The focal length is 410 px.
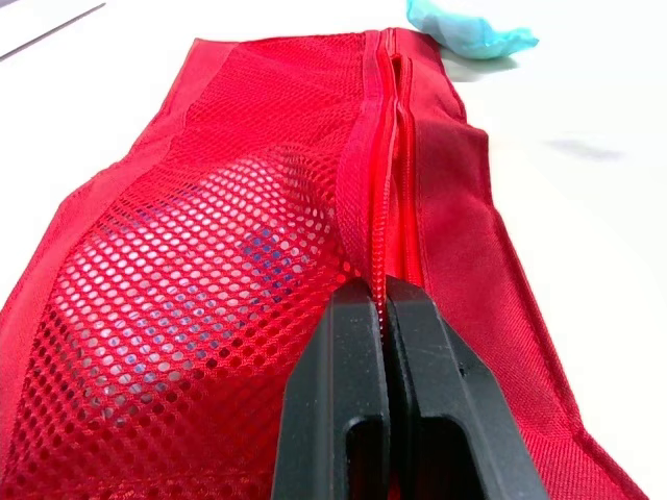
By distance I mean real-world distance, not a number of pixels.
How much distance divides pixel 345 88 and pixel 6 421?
0.191 metres

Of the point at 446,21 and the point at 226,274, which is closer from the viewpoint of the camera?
the point at 226,274

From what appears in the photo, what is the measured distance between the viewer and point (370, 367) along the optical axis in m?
0.061

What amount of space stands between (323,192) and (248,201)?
2.7 cm

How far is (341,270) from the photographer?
0.107 m

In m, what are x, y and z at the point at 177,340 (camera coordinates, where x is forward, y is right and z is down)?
(0.102, -0.040, 0.022)

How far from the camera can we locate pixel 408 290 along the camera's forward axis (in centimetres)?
8.1

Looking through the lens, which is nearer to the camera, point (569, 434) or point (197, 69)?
point (569, 434)

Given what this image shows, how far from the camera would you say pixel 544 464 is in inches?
3.55

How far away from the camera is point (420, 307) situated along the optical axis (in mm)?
73

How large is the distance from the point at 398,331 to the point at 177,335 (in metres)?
0.061

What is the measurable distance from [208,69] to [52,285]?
7.26 inches

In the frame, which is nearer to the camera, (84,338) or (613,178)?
(84,338)

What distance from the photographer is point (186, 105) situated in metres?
0.231

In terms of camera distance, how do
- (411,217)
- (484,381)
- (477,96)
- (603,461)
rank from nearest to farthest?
(484,381) < (603,461) < (411,217) < (477,96)

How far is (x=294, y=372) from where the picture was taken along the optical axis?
63mm

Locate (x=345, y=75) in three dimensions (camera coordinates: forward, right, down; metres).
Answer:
(0.226, 0.005, -0.098)

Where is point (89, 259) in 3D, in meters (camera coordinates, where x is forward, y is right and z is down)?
(0.125, -0.076, 0.002)

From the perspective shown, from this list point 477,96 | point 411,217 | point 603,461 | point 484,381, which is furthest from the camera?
point 477,96

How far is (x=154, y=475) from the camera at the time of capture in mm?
86

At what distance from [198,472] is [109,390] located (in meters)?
0.030

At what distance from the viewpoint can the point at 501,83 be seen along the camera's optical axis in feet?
0.796

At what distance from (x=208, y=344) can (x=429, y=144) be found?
4.78 inches
